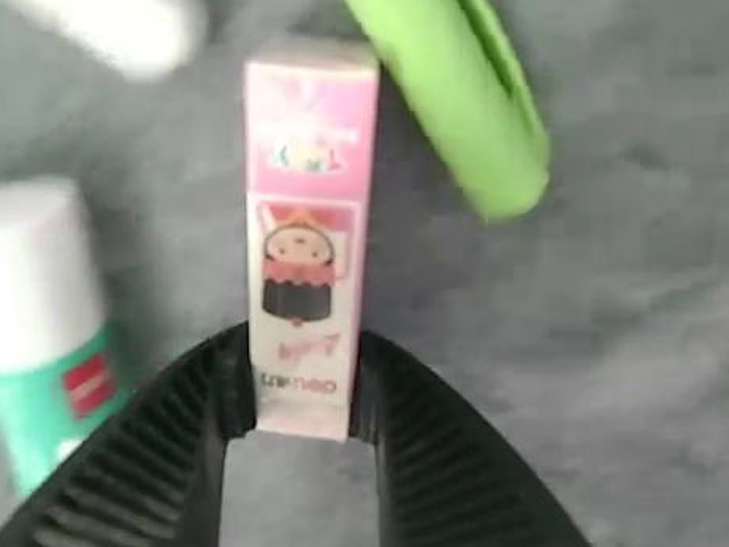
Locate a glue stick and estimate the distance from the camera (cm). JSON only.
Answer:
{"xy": [27, 303], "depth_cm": 10.8}

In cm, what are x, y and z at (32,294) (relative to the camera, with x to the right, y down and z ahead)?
(-5.0, 0.3, 10.8)

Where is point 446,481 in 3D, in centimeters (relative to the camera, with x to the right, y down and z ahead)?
(1.1, 2.7, 9.7)

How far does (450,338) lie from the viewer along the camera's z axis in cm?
12.6

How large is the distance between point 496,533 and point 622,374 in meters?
0.052

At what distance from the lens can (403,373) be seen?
11.7 cm

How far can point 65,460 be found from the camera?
9.4cm

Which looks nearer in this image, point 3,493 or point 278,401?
point 278,401

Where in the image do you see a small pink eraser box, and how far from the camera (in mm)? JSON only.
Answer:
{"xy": [308, 287], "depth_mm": 106}

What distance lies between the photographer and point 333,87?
0.087 m

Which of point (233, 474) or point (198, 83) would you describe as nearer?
point (198, 83)

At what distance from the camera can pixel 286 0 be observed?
0.326 feet

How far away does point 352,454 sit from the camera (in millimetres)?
139

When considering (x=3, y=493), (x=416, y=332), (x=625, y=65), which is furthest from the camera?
(x=3, y=493)

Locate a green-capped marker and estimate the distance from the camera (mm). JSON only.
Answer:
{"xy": [455, 65], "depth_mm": 97}

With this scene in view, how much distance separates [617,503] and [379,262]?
0.070 meters

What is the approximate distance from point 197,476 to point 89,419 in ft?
0.113

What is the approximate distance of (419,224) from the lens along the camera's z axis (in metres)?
0.116

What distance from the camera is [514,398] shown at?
132 millimetres

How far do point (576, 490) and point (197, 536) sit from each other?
80 mm
